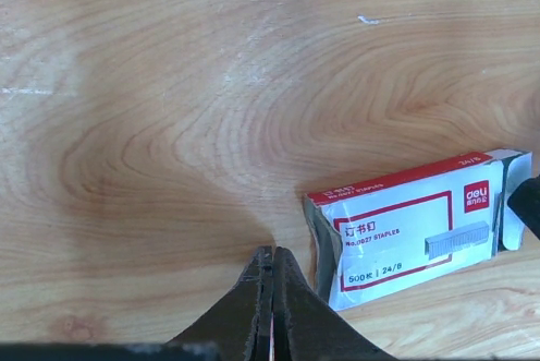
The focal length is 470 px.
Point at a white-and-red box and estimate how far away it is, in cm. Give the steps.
Location: (410, 224)
Edges: (410, 169), (437, 276)
Size in pixels = sqrt((437 - 410)**2 + (276 - 169)**2) = 110 px
Actual size ~ 3.9 cm
Depth = focal length * actual size / size in pixels = 470 * 3.9 / 110 = 16.7 cm
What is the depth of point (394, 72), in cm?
14.8
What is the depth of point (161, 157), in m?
0.13
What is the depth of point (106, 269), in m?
0.14
